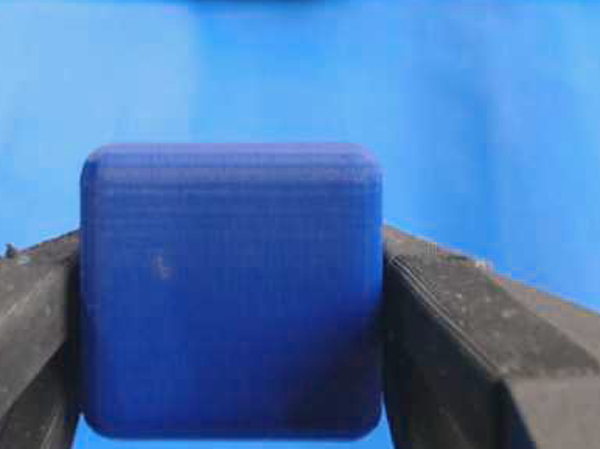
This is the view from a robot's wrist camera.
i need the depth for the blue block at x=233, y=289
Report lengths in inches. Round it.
5
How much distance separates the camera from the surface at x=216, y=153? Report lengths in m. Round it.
0.14
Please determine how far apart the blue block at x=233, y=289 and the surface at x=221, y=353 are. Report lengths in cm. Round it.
1
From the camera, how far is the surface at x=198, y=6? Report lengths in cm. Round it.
57
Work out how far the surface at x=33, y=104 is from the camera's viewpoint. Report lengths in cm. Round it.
52
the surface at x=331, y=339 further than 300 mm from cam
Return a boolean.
false
